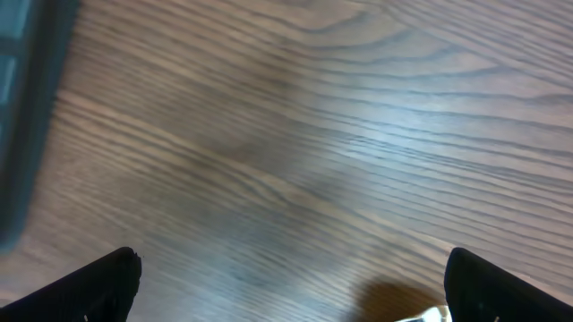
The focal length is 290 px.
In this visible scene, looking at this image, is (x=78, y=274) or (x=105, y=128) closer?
(x=78, y=274)

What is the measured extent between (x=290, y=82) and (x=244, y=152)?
0.06 m

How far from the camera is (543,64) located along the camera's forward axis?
0.597 ft

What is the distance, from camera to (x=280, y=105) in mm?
195

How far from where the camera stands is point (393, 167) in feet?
0.64

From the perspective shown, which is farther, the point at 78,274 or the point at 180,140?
the point at 180,140

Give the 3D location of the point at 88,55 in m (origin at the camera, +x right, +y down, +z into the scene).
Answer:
(-0.138, -0.074, 0.199)

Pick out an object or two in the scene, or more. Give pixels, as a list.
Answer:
- bag (431, 315)

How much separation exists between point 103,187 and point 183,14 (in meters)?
0.13

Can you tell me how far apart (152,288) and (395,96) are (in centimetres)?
22.0

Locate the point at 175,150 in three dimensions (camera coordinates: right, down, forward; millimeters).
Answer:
(-79, -8, 202)

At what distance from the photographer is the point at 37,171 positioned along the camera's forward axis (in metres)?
0.21

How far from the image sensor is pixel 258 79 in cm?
19.4

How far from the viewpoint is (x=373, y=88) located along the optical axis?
0.19 m

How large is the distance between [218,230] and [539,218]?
217mm

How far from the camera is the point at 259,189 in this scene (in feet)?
0.66

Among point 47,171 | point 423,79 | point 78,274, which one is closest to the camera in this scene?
point 78,274

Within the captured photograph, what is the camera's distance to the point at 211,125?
0.652ft
